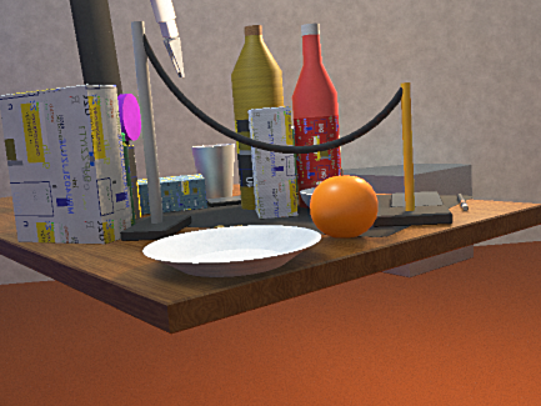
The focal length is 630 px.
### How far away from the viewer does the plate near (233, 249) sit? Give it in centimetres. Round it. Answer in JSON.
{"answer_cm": 74}

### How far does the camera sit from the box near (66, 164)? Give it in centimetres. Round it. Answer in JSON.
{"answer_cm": 87}

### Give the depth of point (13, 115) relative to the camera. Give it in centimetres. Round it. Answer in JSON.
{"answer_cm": 90}

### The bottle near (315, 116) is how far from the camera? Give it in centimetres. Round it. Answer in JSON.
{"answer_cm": 103}

